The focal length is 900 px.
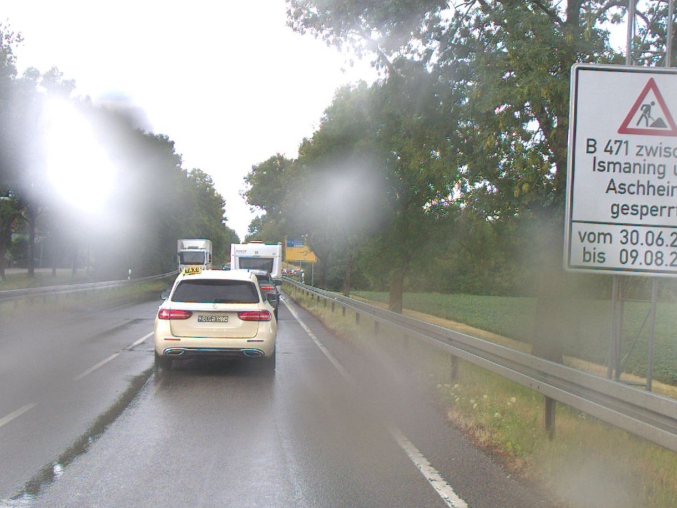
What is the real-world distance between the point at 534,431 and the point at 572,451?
0.81 m

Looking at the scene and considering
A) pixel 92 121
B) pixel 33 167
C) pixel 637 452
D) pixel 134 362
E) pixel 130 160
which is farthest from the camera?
pixel 130 160

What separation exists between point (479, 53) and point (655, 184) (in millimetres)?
3124

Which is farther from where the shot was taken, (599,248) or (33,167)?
(33,167)

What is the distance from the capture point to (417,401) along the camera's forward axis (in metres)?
10.6

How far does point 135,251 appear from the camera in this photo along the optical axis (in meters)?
66.0

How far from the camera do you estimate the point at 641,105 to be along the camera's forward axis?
11.5 metres

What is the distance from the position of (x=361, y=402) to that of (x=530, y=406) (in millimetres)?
1986

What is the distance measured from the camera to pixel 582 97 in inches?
451

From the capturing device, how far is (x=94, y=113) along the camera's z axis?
5547 centimetres

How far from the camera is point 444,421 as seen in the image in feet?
30.3

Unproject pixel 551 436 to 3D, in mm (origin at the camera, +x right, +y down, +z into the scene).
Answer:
(1883, 1536, 8048)

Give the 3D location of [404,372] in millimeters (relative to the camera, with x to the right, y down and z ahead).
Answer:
(923, 1589, 12608)

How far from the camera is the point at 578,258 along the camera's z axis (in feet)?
37.4

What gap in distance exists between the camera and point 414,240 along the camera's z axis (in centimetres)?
3412

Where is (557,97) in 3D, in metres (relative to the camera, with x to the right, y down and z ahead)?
(3.13, -2.12, 13.04)

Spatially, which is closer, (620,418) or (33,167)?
(620,418)

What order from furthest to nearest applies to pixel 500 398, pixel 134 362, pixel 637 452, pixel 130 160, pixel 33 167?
1. pixel 130 160
2. pixel 33 167
3. pixel 134 362
4. pixel 500 398
5. pixel 637 452

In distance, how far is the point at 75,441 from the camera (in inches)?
303

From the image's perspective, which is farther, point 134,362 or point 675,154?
point 134,362

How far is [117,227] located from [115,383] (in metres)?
54.6

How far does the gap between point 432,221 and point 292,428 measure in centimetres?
2535

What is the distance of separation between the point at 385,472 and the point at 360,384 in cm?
518
